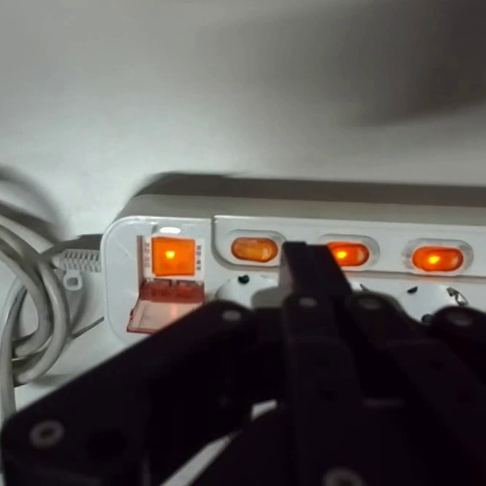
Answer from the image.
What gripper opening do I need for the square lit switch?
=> around 0.022 m
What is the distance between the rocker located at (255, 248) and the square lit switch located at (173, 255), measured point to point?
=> around 0.040 m
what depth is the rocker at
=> around 0.261 m
